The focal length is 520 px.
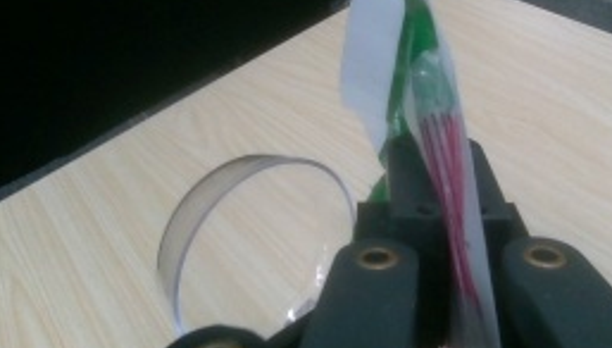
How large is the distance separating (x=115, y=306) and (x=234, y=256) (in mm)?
84

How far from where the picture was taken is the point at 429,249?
80mm

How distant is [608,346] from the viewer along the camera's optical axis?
0.052 meters

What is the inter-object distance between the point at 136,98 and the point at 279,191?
556 millimetres

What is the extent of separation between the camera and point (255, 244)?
0.386 meters

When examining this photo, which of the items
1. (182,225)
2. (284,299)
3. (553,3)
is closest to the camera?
(182,225)

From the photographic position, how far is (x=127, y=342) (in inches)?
14.11

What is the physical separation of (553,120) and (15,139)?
0.773m

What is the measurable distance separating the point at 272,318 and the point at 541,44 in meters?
0.354

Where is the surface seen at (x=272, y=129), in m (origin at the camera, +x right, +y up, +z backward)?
(-0.028, 0.040, -0.469)

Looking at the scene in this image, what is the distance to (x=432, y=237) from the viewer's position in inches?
3.13

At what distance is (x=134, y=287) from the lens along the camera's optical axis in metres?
0.386

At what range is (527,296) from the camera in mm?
61

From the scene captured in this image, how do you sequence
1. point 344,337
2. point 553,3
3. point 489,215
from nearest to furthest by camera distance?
point 344,337
point 489,215
point 553,3

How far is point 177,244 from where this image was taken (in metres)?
0.171

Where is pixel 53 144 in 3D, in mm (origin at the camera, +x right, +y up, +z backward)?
(-391, 49, -873)

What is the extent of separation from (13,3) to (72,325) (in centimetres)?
54.2

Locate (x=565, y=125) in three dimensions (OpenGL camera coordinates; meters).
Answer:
(0.211, 0.039, -0.395)

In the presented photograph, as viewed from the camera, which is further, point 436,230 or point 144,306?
point 144,306

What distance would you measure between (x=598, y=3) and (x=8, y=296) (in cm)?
166.6

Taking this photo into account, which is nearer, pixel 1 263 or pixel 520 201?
pixel 520 201

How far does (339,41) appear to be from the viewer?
541mm

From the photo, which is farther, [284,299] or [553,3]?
[553,3]
